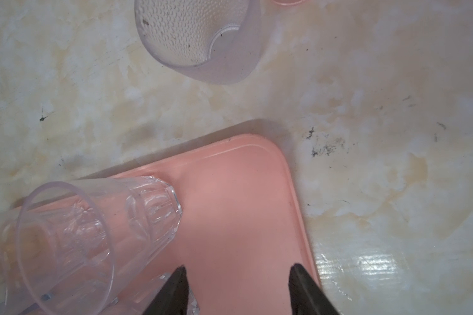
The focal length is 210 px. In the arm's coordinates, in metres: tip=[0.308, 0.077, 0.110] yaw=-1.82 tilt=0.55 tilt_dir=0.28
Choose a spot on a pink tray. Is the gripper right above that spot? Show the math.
Pink tray: pixel (239, 243)
Where the gripper would land: (268, 217)
Error right in the picture ≈ -0.028 m
Error up in the picture ≈ -0.025 m
Picture right, in the arm's axes = (cos(yaw), sin(yaw)) = (cos(-1.82), sin(-1.82)) = (-0.247, -0.969)
Picture up, in the arm's axes = (-sin(yaw), cos(yaw)) = (0.969, -0.247)
Move = error right · picture right + error up · picture up = -0.028 · (-0.247, -0.969) + (-0.025) · (0.969, -0.247) = (-0.017, 0.033) m
Target = tip + move = (0.308, 0.077) + (-0.017, 0.033) = (0.291, 0.110) m
Distance to move = √((-0.017)² + 0.033²) = 0.037 m
Lined up (within 0.02 m)? 0.037 ≥ 0.02, so no
